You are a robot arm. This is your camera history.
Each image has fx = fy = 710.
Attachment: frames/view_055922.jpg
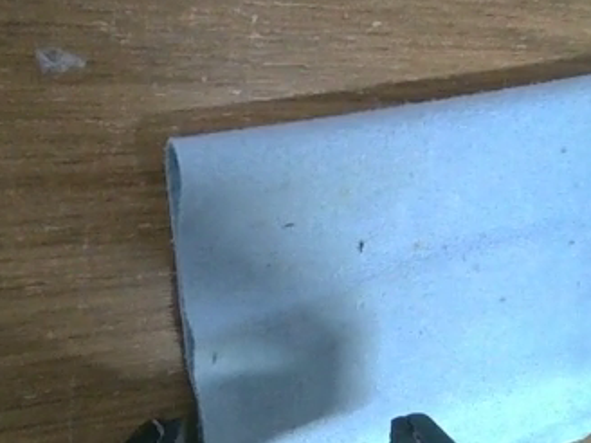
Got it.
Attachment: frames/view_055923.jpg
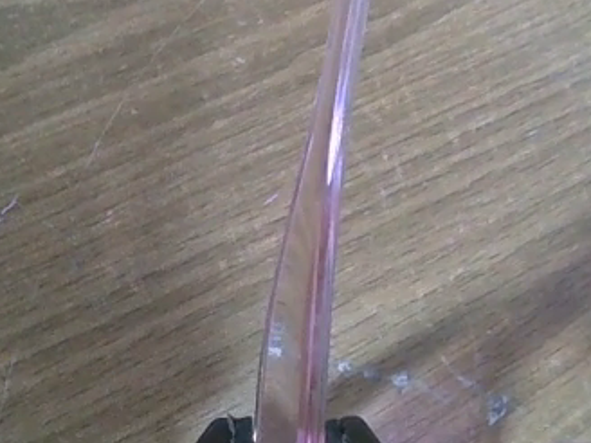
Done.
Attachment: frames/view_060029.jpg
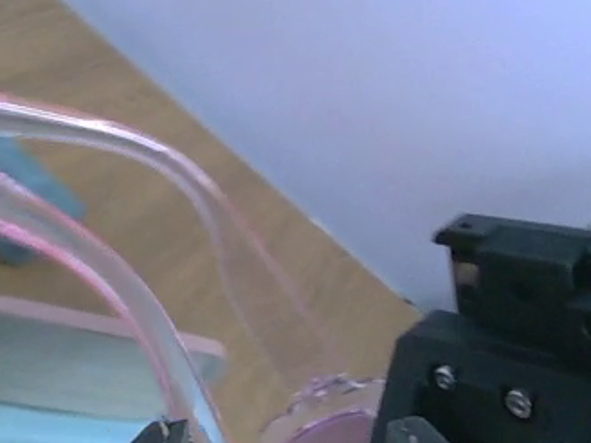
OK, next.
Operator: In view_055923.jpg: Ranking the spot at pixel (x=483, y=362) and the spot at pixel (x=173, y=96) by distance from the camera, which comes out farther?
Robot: spot at pixel (x=483, y=362)
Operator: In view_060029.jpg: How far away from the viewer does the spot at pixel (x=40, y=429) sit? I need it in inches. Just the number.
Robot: 17.3
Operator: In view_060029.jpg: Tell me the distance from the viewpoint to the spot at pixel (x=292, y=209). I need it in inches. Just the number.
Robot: 30.6
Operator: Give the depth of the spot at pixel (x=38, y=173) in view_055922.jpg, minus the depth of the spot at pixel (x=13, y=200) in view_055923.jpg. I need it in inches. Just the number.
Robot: -1.0
